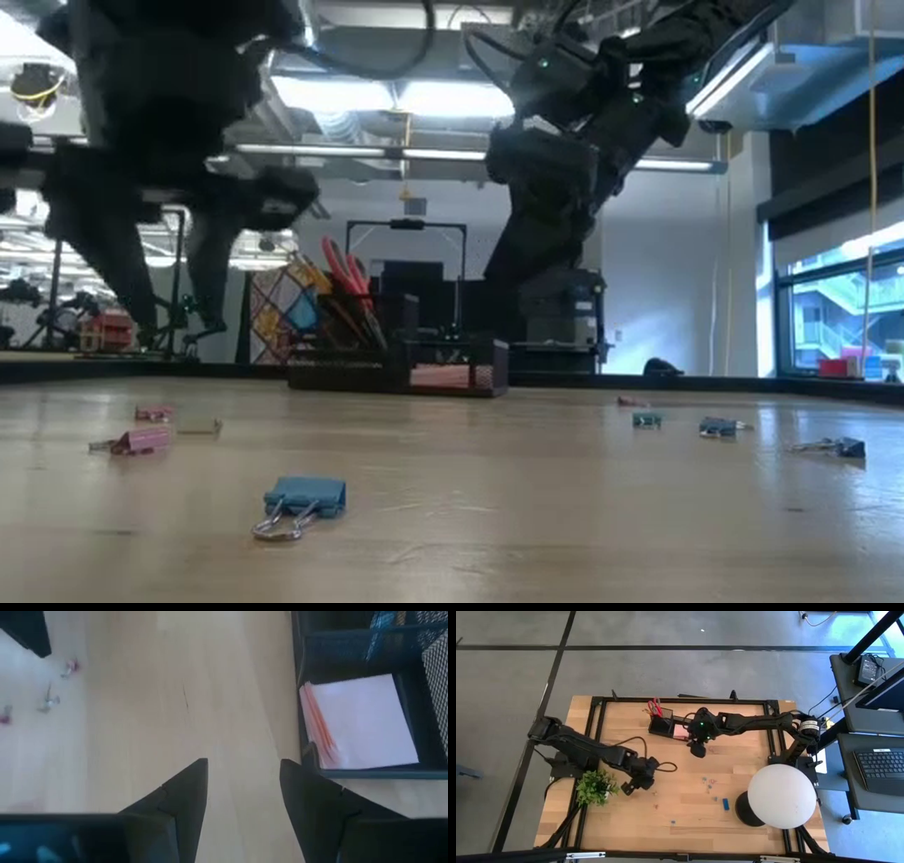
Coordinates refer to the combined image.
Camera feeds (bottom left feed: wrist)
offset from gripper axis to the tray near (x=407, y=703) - Right 0.148 m, up 0.015 m
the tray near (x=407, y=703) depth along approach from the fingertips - 0.095 m
